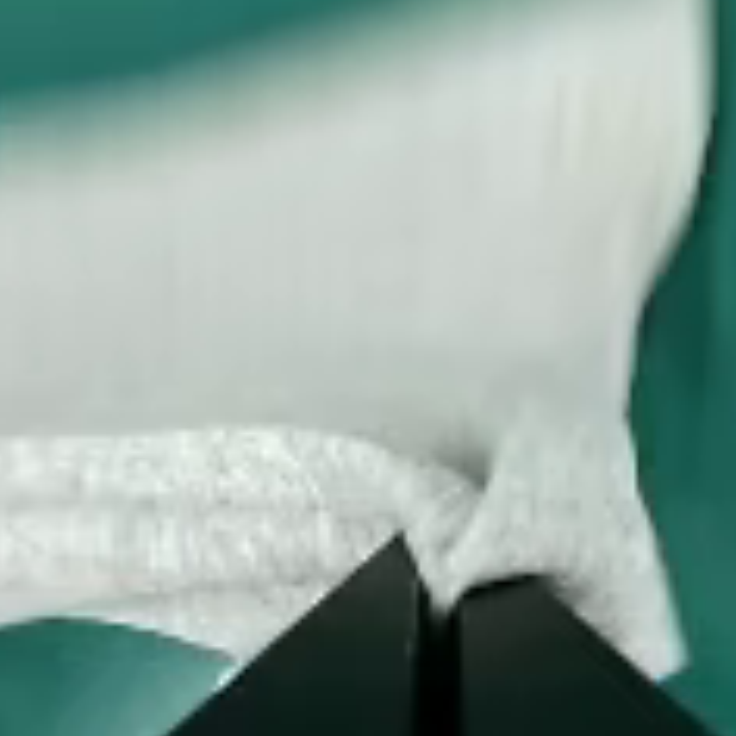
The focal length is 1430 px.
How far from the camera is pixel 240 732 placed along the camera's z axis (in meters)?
0.114

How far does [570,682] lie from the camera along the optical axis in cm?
12.2

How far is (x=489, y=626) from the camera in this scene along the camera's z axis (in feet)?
0.444

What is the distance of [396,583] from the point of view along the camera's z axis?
14.8cm
